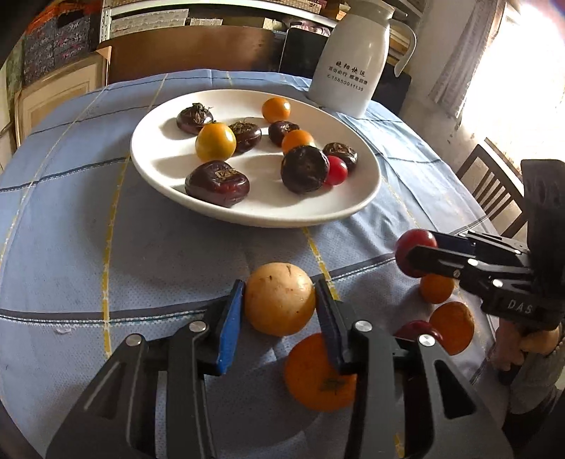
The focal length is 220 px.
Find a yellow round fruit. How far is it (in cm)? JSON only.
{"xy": [279, 300], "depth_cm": 10.2}
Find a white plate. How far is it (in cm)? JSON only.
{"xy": [163, 155], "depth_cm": 17.3}
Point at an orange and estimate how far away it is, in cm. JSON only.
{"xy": [313, 381], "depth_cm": 8.0}
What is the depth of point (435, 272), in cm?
11.8
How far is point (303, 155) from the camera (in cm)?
16.9
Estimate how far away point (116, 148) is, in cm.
18.7
